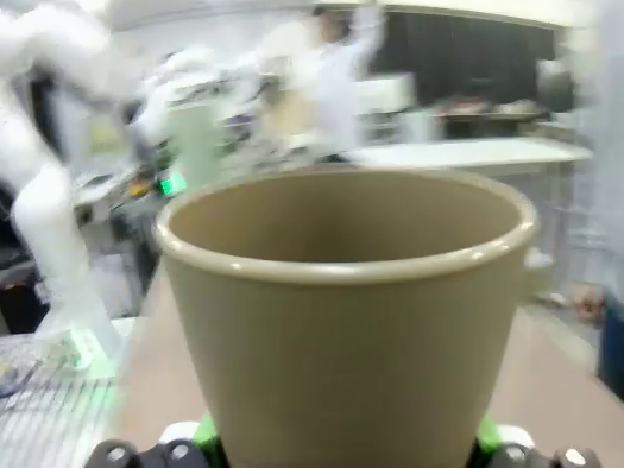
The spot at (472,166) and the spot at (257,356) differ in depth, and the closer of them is the spot at (257,356).
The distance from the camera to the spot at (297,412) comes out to 2.6 in.
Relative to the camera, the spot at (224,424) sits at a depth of 3.2 in.
